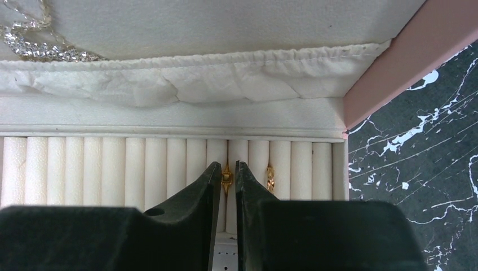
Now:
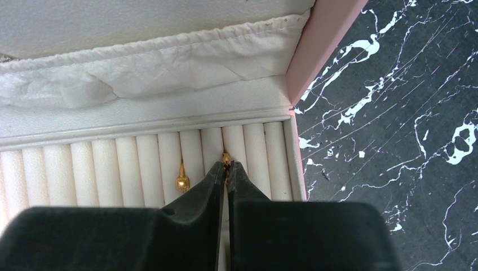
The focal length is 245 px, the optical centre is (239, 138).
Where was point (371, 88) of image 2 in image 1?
[424, 119]
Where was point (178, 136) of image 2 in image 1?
[226, 144]
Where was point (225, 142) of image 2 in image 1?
[271, 156]
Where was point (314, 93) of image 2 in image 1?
hidden
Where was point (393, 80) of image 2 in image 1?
[449, 112]
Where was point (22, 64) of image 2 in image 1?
[110, 64]
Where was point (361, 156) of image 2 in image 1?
[404, 187]
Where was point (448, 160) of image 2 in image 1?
out of view
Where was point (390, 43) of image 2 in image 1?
[450, 74]
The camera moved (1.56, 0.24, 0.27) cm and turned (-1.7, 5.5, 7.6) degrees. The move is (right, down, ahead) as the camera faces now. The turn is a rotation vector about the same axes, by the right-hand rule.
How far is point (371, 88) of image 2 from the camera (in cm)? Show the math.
Match in image 1: (424, 119)
Lens distortion: small
With the camera's turn undone = (424, 119) rotated by (1.7, -5.5, -7.6) degrees = (386, 92)
Disparity in x = 386 - 371 = 15 px
Pixels from centre = 386 - 239 = 147 px
Depth = (focal length × move right - pixels from centre × move ahead) / disparity = (245 × 1.56 - 147 × 0.27) / 15 = (382.2 - 39.69) / 15 = 342.51 / 15 = 22.8 cm
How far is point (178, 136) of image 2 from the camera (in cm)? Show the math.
Match in image 1: (226, 144)
Lens distortion: small
With the camera's turn undone = (226, 144) rotated by (1.7, -5.5, -7.6) degrees = (203, 140)
Disparity in x = 203 - 178 = 25 px
Pixels from centre = 203 - 239 = -36 px
Depth = (focal length × move right - pixels from centre × move ahead) / disparity = (245 × 1.56 - (-36) × 0.27) / 25 = (382.2 - (-9.72)) / 25 = 391.92 / 25 = 15.7 cm
